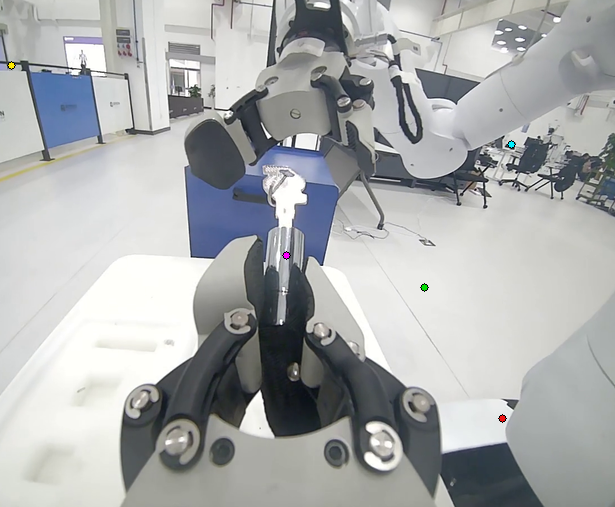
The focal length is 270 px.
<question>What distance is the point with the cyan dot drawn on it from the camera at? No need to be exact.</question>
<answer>5.5 m.</answer>
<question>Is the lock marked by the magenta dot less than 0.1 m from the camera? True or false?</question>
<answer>False.</answer>
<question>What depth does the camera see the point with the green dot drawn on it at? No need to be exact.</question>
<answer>1.9 m.</answer>
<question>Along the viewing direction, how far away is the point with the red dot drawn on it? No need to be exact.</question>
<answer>0.7 m.</answer>
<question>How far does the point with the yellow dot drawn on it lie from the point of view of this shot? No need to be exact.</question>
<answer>2.5 m.</answer>
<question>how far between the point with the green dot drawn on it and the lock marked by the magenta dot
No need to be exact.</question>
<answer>2.0 m.</answer>
